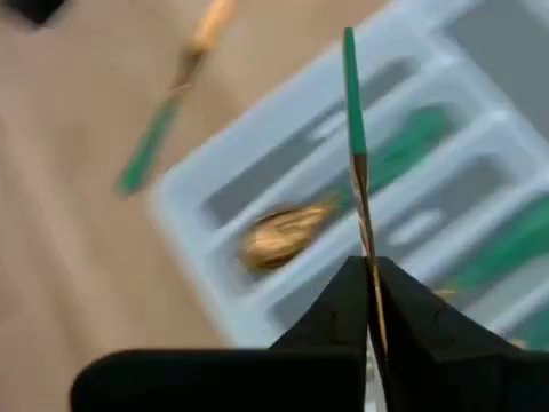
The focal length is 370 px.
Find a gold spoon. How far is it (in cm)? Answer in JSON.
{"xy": [278, 229], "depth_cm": 30.1}
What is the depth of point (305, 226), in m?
0.305
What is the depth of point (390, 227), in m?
0.308
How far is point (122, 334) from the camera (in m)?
0.331
